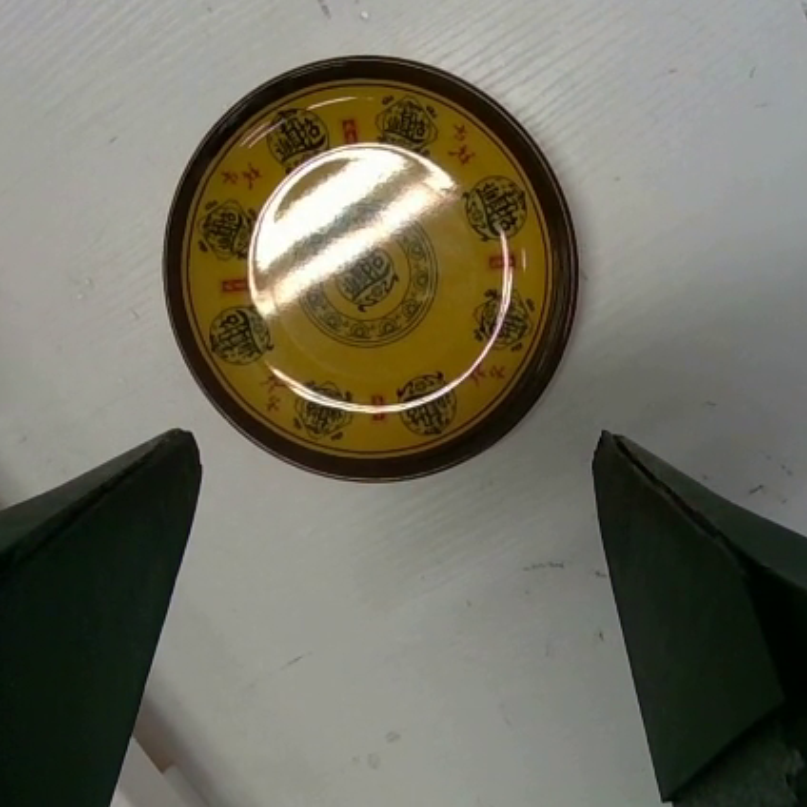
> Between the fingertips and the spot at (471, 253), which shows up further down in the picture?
the fingertips
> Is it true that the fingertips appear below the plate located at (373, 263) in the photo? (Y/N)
Y
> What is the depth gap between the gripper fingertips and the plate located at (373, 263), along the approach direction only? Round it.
12 cm
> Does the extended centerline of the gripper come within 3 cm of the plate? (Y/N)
N
